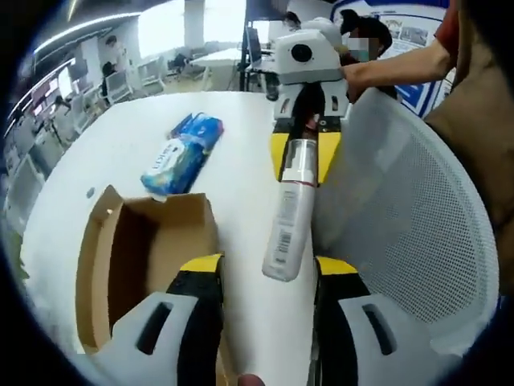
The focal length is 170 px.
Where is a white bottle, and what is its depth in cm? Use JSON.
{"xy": [291, 221], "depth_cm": 12.6}
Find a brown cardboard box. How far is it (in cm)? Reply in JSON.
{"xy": [138, 241], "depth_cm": 22.6}
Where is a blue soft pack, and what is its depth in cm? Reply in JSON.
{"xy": [172, 174], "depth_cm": 29.7}
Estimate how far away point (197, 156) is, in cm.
37.4
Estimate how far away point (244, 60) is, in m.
0.802
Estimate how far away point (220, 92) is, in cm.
74.0
